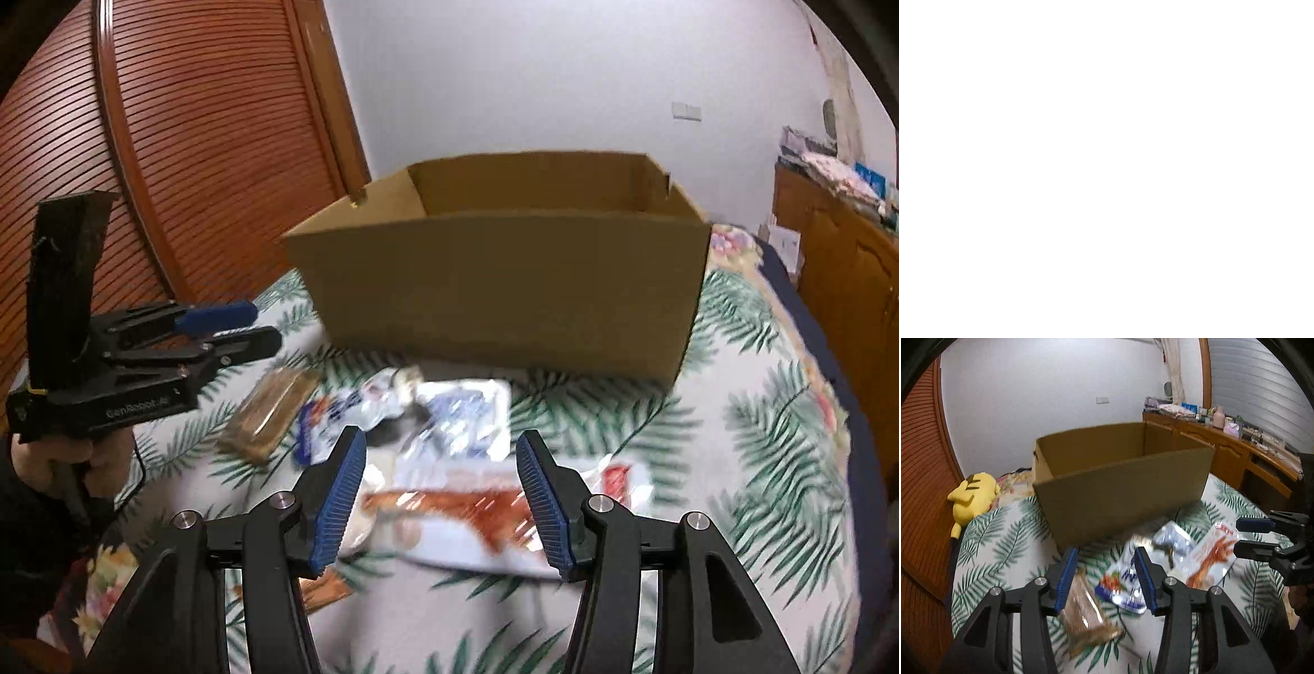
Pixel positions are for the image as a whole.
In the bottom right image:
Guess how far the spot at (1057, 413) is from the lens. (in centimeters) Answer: 153.0
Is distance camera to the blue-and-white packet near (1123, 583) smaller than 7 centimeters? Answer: Nope
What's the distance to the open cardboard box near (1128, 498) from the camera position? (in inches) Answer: 8.4
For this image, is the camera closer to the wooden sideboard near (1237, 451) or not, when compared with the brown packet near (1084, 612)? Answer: Nope
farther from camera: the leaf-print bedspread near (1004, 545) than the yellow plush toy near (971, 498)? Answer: Nope
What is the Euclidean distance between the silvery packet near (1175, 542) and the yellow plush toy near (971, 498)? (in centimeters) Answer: 87.7
